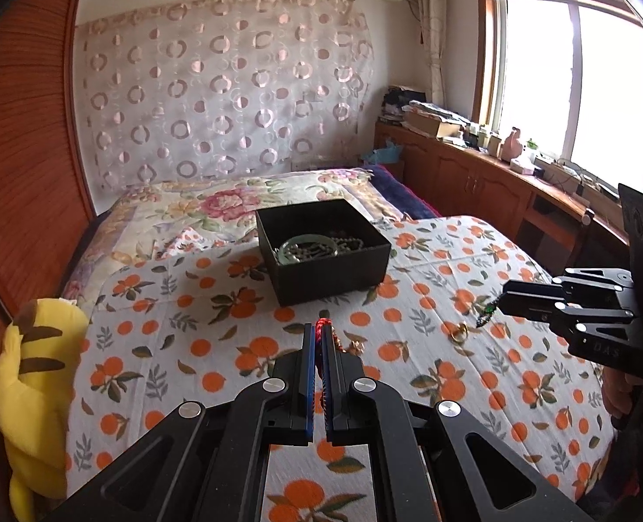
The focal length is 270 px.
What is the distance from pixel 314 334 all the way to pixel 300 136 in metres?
2.143

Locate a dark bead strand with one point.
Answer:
[344,243]

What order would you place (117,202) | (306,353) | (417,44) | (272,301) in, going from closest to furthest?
(306,353)
(272,301)
(117,202)
(417,44)

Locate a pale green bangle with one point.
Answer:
[314, 246]

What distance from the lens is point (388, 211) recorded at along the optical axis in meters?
1.108

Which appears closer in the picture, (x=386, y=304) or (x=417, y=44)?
(x=386, y=304)

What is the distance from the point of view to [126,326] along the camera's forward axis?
0.239 metres

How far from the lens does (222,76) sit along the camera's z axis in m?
1.504

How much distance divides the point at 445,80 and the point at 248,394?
8.029 feet

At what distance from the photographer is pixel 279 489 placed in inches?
5.35

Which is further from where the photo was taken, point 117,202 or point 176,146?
point 176,146

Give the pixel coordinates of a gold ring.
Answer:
[459,331]

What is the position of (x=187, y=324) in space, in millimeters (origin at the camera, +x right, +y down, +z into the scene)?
(-140, 66, 251)

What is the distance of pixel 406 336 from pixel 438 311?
0.059m

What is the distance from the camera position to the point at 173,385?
0.194 meters

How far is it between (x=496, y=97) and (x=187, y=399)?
2347 millimetres

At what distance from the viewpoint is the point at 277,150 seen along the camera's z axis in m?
2.006

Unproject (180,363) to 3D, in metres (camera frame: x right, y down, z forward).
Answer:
(-0.131, 0.095, 0.214)

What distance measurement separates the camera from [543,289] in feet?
0.509

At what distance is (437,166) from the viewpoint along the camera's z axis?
1.610 meters
